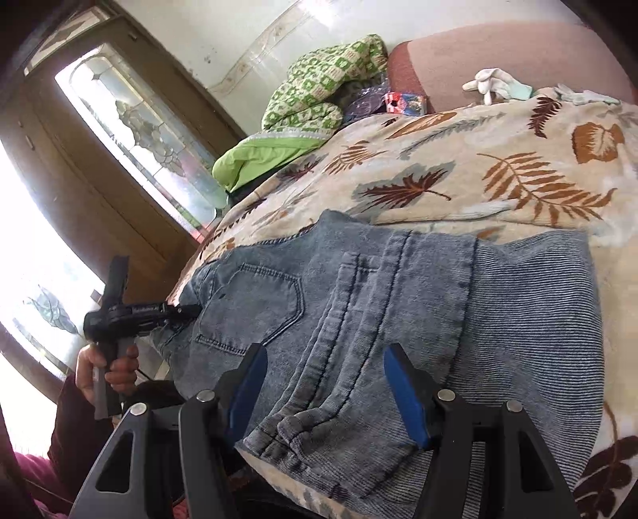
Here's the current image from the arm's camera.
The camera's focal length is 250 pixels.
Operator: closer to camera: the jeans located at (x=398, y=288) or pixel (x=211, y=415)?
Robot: pixel (x=211, y=415)
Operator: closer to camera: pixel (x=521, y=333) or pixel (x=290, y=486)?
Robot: pixel (x=521, y=333)
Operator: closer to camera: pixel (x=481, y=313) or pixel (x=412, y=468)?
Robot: pixel (x=412, y=468)
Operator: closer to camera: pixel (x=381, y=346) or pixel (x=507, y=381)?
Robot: pixel (x=507, y=381)
